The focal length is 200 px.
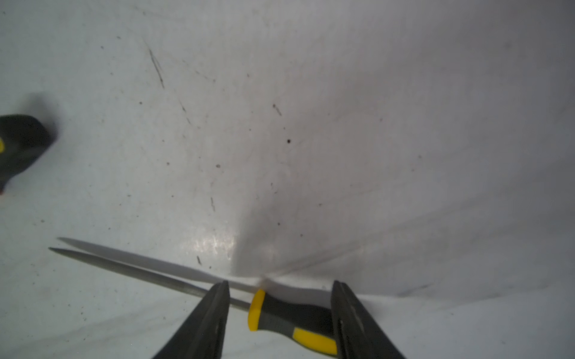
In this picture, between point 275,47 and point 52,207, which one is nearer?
point 275,47

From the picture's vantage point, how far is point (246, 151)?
0.103 metres

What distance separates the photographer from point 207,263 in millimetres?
123

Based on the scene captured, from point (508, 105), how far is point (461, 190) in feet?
0.119

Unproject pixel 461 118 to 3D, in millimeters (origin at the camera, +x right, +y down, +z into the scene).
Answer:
(78, -24, 87)

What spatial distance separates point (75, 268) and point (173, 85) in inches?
5.50

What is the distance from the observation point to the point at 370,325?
68 millimetres

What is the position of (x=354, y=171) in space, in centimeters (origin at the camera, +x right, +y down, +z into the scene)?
(3.5, -0.3, 9.8)

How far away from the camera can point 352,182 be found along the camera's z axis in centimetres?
9.9

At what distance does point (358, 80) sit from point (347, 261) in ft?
0.282

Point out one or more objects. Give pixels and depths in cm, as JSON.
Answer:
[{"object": "file", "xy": [289, 313], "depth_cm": 11.4}]

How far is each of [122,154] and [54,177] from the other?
0.053 m

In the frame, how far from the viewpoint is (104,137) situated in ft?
0.368

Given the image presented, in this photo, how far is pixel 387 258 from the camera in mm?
106

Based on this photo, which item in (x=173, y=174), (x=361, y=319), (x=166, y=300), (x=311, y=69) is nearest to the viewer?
(x=361, y=319)

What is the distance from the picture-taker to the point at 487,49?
8.1cm

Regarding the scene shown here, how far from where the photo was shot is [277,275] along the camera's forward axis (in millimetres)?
120
